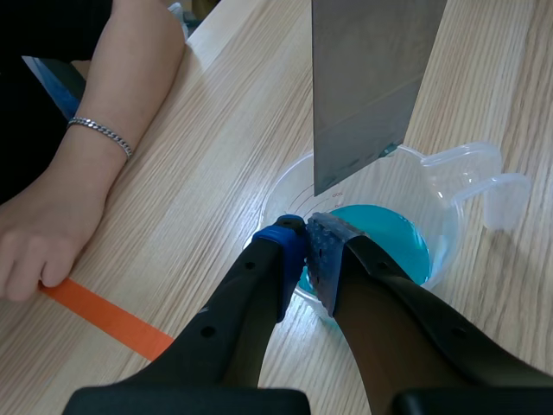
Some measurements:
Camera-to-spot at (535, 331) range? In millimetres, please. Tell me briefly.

Looks like 188 millimetres.

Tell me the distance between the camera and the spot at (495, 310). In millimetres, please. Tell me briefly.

199 millimetres.

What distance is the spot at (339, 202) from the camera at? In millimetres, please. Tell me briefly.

Estimated at 219 millimetres.

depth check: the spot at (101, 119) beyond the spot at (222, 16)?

nope

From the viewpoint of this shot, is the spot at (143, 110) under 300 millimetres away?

nope

